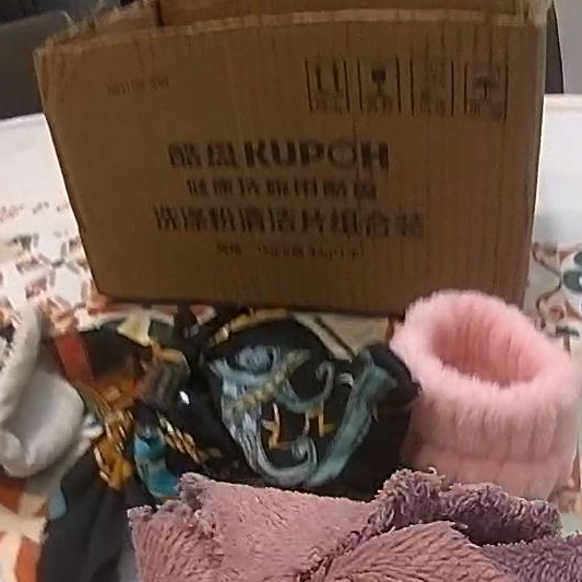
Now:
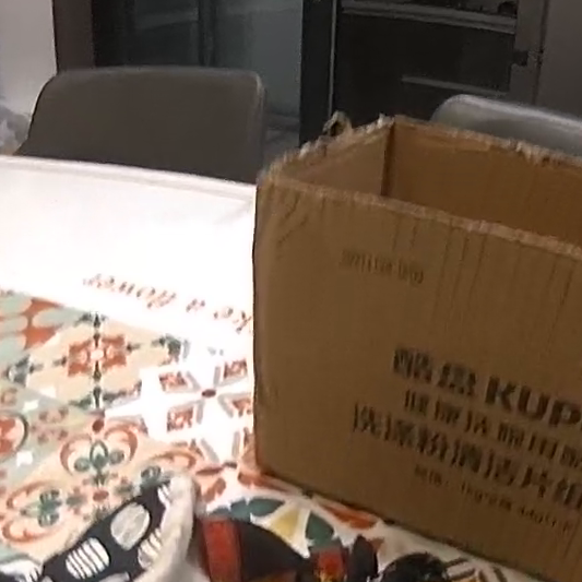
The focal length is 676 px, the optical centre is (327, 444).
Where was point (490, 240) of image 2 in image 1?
[207, 34]
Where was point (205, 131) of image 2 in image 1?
[30, 75]
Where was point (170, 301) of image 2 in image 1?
[19, 211]
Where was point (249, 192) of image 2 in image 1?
hidden
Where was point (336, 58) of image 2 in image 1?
out of view
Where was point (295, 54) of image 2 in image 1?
out of view
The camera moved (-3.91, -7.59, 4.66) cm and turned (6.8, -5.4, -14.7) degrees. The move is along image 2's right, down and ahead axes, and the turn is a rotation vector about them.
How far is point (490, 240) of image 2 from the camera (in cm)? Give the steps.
Same point in image 1: (207, 34)
Lens distortion: too large to triangulate
Depth ≈ 21.1 cm
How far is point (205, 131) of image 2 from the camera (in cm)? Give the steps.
Same point in image 1: (30, 75)
Lens distortion: too large to triangulate
Depth ≈ 72.0 cm
